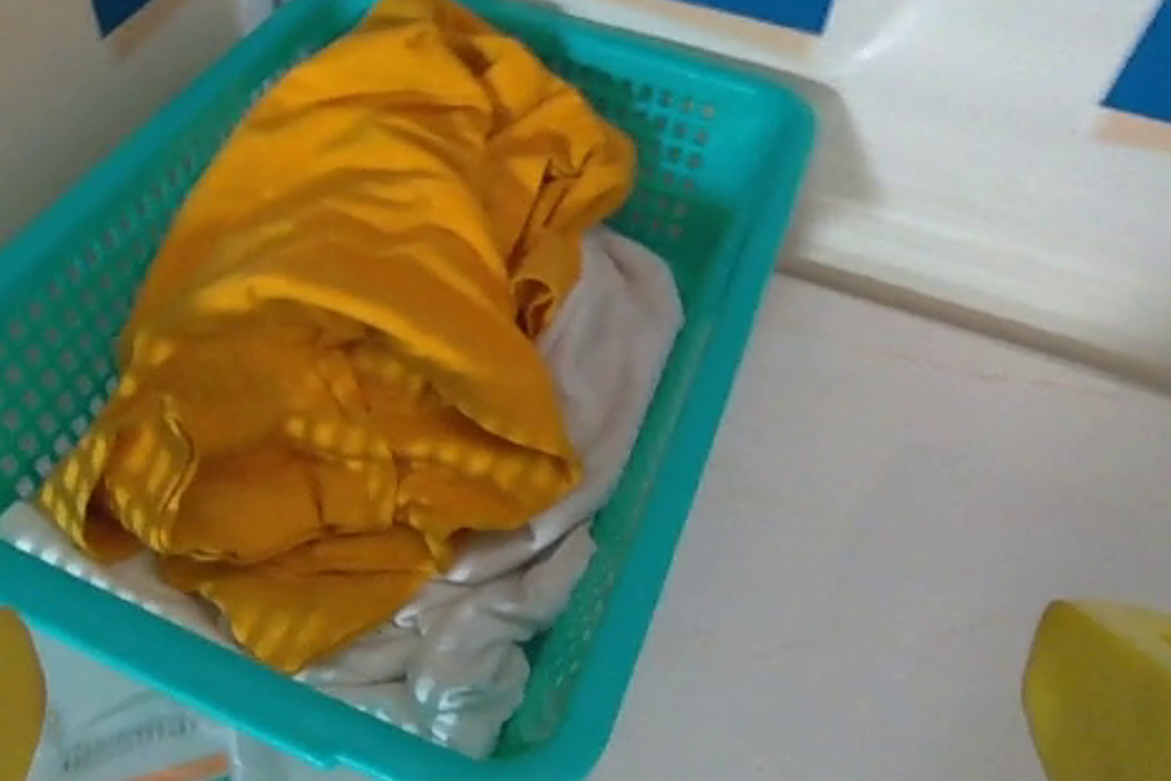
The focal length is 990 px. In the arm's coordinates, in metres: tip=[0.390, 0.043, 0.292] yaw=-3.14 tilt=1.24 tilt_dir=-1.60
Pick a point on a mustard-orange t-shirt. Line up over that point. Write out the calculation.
Mustard-orange t-shirt: at (337, 315)
Going straight down, the gripper lands: below the image
Offset right in the image ≈ -0.056 m
Offset up in the image ≈ 0.217 m
Image right, in the arm's axes = (cos(yaw), sin(yaw)) = (cos(-3.14), sin(-3.14)) = (-1.000, -0.002)
Image up, in the arm's axes = (-sin(yaw), cos(yaw)) = (0.002, -1.000)
Move = offset right × image right + offset up × image up = -0.056 × (-1.000, -0.002) + 0.217 × (0.002, -1.000) = (0.056, -0.217) m
New position = tip + move = (0.390, 0.043) + (0.056, -0.217) = (0.446, -0.174) m
Length of the move = √(0.056² + (-0.217)²) = 0.224 m
Lined up before moving (within 0.02 m)? 0.224 ≥ 0.02, so no
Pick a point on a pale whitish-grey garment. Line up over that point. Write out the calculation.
Pale whitish-grey garment: at (576, 415)
Going straight down, the gripper lands: below the image
Offset right in the image ≈ 0.040 m
Offset up in the image ≈ 0.207 m
Image right, in the arm's axes = (cos(yaw), sin(yaw)) = (cos(-3.14), sin(-3.14)) = (-1.000, -0.002)
Image up, in the arm's axes = (-sin(yaw), cos(yaw)) = (0.002, -1.000)
Move = offset right × image right + offset up × image up = 0.040 × (-1.000, -0.002) + 0.207 × (0.002, -1.000) = (-0.040, -0.207) m
New position = tip + move = (0.390, 0.043) + (-0.040, -0.207) = (0.350, -0.164) m
Length of the move = √((-0.040)² + (-0.207)²) = 0.211 m
Lined up before moving (within 0.02 m)? 0.211 ≥ 0.02, so no
